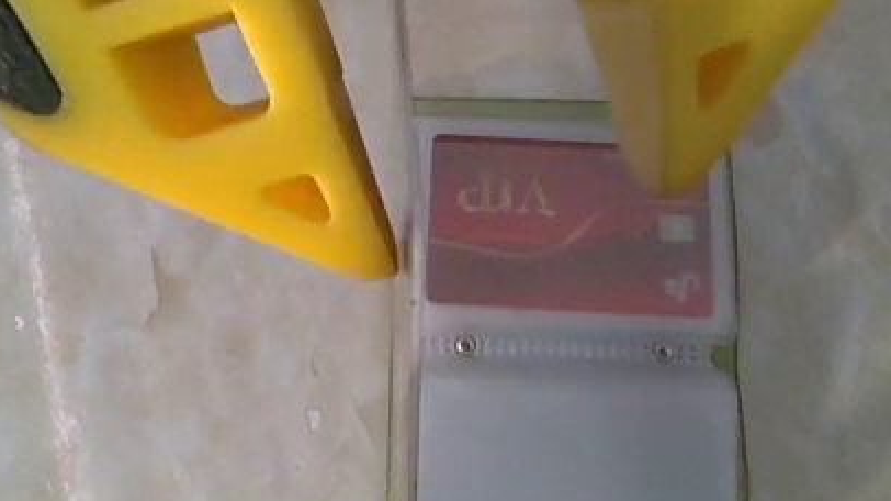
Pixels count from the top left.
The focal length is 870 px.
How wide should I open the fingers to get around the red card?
Just about 5.2 cm.
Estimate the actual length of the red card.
Best guess, 8.4 cm.
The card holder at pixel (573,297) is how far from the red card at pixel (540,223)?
It's about 2.5 cm.
